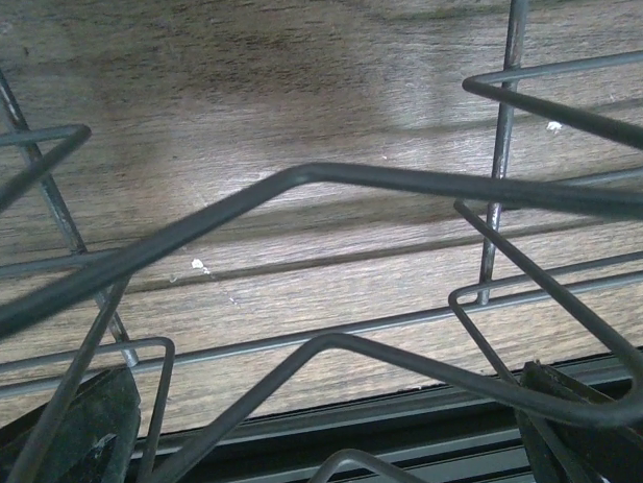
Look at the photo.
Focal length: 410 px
whats closer to the camera the spot at (194, 353) or the spot at (338, 204)
Reply in plain English.
The spot at (338, 204) is nearer.
the camera and the spot at (530, 35) less than 8 in apart?
Yes
Tell me the distance from the viewpoint to the spot at (258, 53). (in inches) Reply in plain English.
It's 4 in away.
If I'm looking through this camera, how far away is the spot at (245, 72)? (in inches) Reply in plain English.
Estimated at 4 in.
